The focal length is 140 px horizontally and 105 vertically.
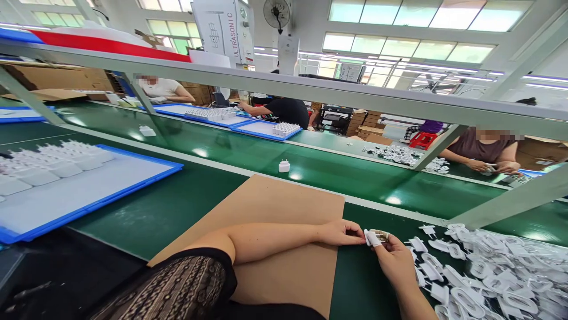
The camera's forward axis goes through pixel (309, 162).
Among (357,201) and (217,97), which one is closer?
(357,201)

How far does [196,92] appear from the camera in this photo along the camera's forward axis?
11.362 ft

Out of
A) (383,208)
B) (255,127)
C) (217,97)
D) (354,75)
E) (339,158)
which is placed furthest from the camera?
(354,75)

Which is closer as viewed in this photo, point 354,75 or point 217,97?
point 217,97

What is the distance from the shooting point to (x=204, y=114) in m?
1.097

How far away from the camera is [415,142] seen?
10.590 ft

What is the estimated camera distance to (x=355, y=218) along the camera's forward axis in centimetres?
47.0

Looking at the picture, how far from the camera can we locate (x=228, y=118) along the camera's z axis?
3.950ft

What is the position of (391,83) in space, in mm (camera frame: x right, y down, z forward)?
(2456, -3122, 4145)

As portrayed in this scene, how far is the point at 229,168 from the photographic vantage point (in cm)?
58.8

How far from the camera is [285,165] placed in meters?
0.619

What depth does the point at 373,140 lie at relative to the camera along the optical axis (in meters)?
1.659

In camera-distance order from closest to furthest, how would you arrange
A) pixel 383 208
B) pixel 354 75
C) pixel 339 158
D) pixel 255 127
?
pixel 383 208 < pixel 339 158 < pixel 255 127 < pixel 354 75

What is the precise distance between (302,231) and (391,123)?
4.208 meters

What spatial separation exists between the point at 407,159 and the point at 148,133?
1532mm

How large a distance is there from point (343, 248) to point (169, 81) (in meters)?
2.156

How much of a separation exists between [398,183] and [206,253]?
78.2 cm

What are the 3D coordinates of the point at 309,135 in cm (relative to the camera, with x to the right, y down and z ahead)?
(-0.7, -30.7, 119.8)

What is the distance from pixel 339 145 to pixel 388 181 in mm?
465

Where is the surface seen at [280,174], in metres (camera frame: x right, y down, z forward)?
(-0.136, 0.077, 0.634)

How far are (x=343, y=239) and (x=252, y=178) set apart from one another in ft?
1.337

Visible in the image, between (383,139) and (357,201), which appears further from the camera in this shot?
(383,139)

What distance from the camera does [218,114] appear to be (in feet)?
3.726
